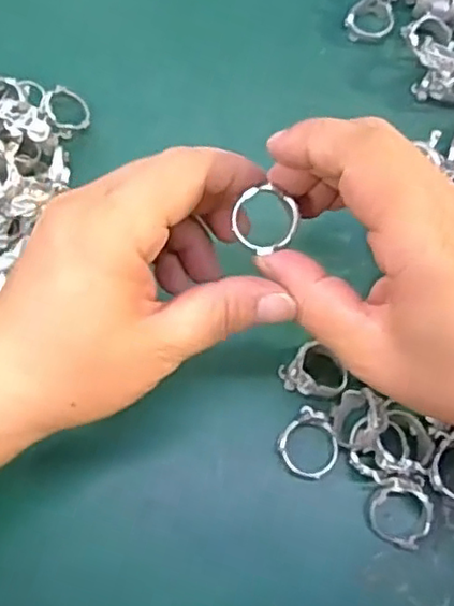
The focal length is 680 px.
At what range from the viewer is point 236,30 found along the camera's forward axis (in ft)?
1.245

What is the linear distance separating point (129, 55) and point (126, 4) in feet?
0.118

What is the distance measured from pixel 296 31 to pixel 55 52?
138mm

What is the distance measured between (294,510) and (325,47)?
0.241 meters

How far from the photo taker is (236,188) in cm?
24.6

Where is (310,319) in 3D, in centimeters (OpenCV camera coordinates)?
(2.9, 0.5, 24.2)

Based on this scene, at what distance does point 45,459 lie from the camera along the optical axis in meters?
0.304

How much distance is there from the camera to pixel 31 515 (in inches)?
11.83

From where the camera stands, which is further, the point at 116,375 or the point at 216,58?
the point at 216,58

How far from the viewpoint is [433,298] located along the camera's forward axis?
8.25 inches

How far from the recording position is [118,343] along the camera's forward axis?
0.222 meters

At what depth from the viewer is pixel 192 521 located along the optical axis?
30.4 cm

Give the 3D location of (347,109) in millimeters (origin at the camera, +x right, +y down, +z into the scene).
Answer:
(64, -104, 358)

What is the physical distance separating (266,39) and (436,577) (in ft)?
0.921

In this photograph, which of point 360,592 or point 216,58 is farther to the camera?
point 216,58

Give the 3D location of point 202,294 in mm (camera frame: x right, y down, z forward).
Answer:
(-9, -3, 235)

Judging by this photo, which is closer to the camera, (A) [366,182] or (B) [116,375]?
(A) [366,182]

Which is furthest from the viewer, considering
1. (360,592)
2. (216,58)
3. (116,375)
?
(216,58)

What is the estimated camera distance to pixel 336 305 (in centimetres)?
23.8

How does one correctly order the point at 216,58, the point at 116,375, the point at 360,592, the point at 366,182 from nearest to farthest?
1. the point at 366,182
2. the point at 116,375
3. the point at 360,592
4. the point at 216,58

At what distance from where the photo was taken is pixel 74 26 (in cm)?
38.5

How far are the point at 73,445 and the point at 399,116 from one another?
0.230 m
